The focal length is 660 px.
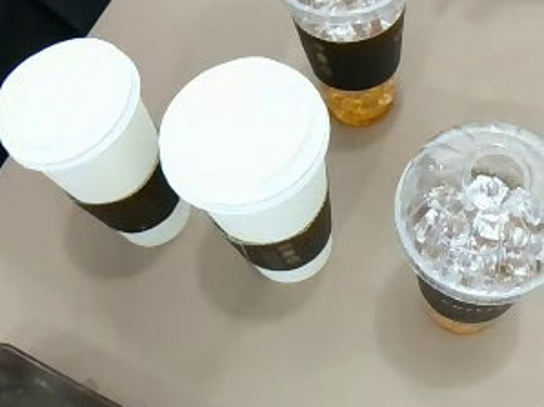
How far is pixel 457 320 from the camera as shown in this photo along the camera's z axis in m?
0.383

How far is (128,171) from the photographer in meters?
0.402

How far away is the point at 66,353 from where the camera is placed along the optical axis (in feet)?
1.564

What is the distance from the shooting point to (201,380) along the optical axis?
44.9 cm

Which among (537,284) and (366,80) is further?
(366,80)

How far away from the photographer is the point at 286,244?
1.292 feet

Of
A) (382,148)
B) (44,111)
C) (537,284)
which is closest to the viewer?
(537,284)

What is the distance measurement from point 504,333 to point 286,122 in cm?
21.9

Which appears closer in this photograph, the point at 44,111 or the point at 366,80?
the point at 44,111

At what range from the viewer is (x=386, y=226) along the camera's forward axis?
473mm

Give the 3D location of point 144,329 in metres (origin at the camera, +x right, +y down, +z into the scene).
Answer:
(-0.094, 0.093, 0.473)

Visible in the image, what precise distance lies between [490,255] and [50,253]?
360mm

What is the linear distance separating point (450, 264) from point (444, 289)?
0.014 m

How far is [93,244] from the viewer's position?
0.513 meters

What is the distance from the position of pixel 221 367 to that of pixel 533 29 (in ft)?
1.237

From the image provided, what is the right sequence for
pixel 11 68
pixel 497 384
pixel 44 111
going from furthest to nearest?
pixel 11 68 → pixel 497 384 → pixel 44 111

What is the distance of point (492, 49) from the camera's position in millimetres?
520

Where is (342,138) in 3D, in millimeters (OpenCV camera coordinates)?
(55, -50, 510)

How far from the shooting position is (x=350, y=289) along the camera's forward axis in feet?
1.501

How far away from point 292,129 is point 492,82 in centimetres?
25.4

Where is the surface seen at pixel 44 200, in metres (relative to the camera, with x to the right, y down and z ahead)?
(-0.194, -0.004, 0.541)

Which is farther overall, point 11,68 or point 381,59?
point 11,68

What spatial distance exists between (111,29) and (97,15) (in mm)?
62
